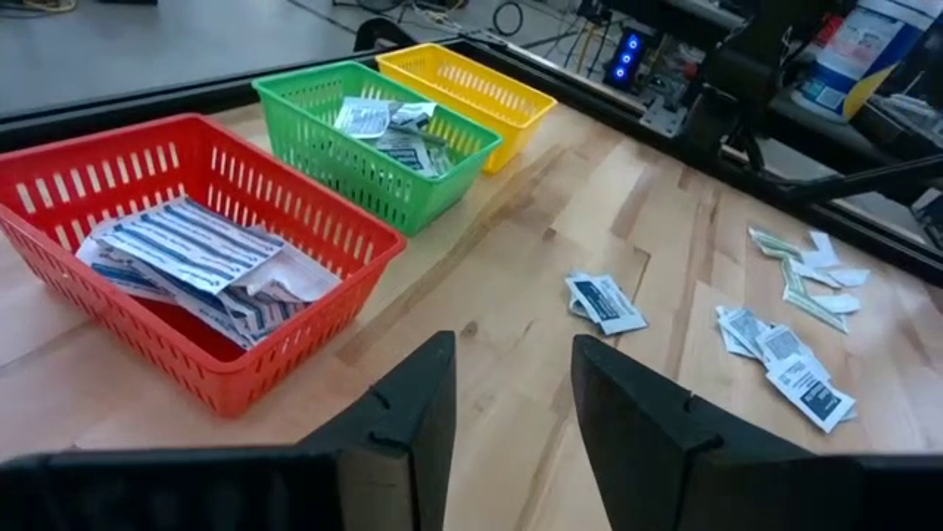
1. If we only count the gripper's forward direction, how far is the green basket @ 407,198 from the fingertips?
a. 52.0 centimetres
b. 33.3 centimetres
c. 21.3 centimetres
c.
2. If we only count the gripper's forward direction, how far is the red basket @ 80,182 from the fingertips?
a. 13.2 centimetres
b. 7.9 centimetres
a.
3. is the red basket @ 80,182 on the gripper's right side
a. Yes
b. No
b.
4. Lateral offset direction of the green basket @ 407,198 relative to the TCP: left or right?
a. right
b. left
b.
